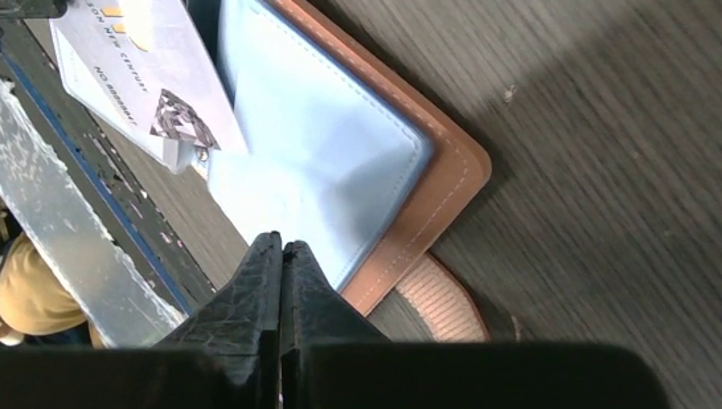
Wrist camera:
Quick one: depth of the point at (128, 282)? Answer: 40.8 centimetres
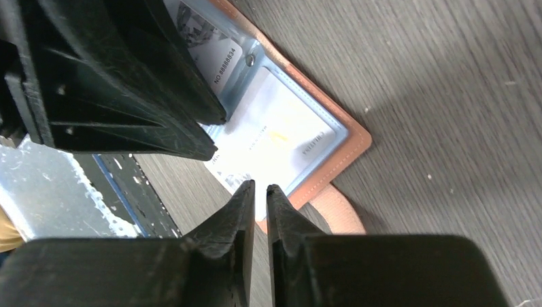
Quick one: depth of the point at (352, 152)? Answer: 15.4 centimetres
